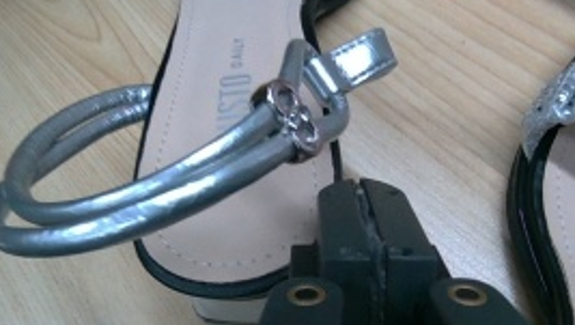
Depth comparison between the surface at x=573, y=257 and the surface at x=26, y=276: which is farther?
A) the surface at x=26, y=276
B) the surface at x=573, y=257
A)
Checking: how far is the surface at x=276, y=33 from my camera right now?
A) 0.080 m
B) 0.168 m
C) 0.116 m
B)
Which one is more in the foreground, the surface at x=386, y=5 or the surface at x=446, y=104?
A) the surface at x=386, y=5
B) the surface at x=446, y=104
B)
Please report the distance between the lens and the surface at x=57, y=265.
A) 0.167 m
B) 0.285 m
A)
0.06 m — is the surface at x=328, y=93 closer than that to the camera?
A) Yes
B) No
B)
